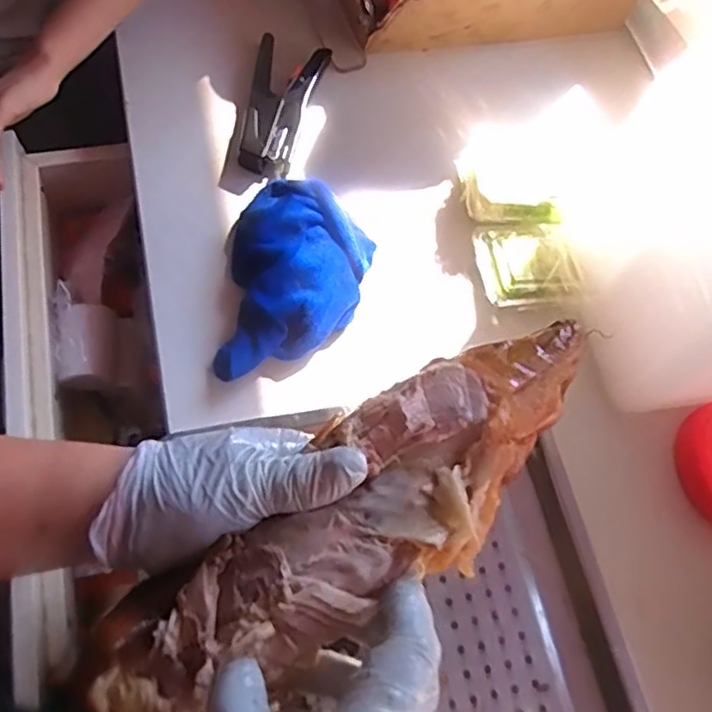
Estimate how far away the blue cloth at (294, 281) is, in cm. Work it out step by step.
Opposite edges: (290, 179), (290, 364)
True size ~ 17.4 cm
Size in the image = 364 - 179 = 185 px
Focal length ~ 670 px
Depth = focal length * true size / size in the image = 670 * 17.4 / 185 = 63.0 cm
